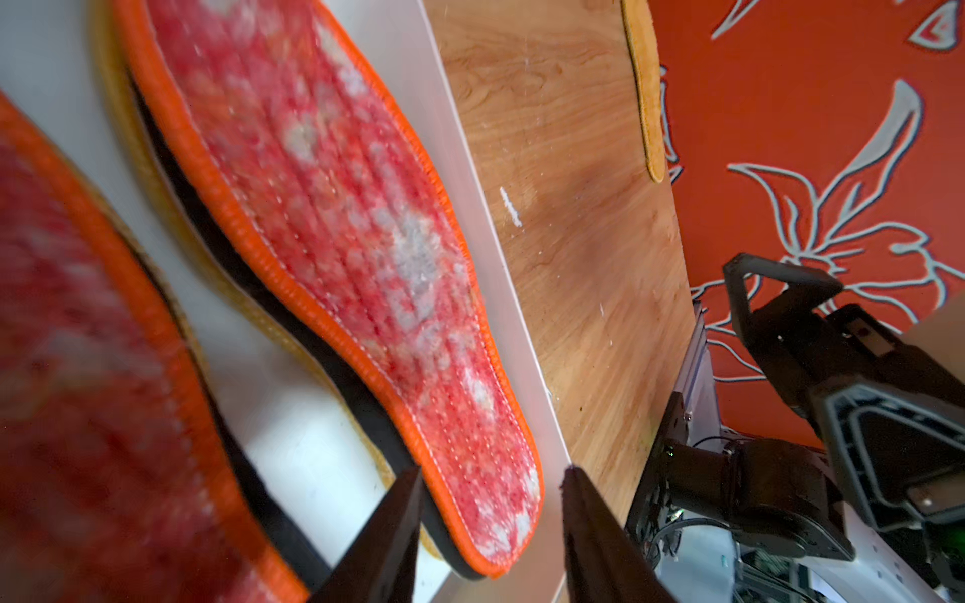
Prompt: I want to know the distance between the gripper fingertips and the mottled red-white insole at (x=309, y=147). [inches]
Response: around 4.1 in

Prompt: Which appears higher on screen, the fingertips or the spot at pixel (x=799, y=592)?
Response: the fingertips

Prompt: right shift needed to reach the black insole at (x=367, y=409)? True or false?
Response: false

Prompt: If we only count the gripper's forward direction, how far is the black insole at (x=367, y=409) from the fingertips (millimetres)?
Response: around 23 mm

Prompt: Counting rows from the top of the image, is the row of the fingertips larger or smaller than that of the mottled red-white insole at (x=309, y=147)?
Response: larger

